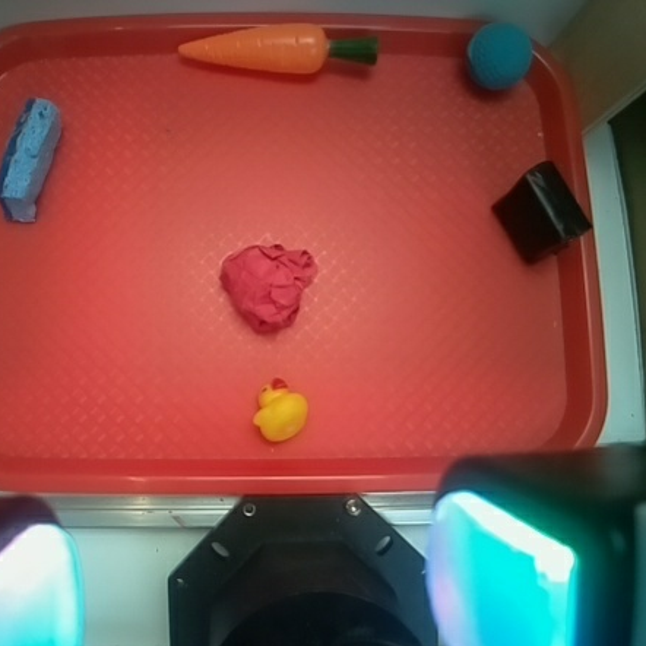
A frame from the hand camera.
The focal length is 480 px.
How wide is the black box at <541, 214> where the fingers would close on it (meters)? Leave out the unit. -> 0.046
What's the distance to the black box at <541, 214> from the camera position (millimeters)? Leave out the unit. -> 267
